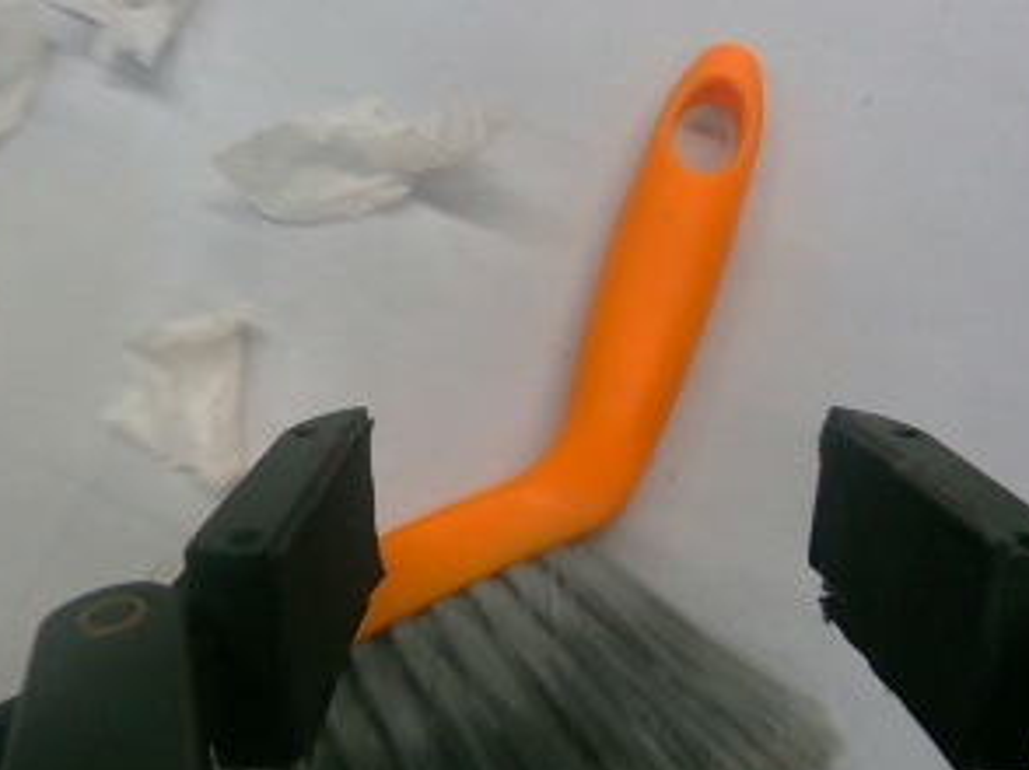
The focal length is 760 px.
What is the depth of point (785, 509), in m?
0.159
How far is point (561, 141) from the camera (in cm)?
18.0
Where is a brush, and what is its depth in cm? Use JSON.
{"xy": [547, 712], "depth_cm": 13.6}
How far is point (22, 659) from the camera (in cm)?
15.7
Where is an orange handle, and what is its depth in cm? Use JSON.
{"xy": [568, 498], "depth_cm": 14.2}
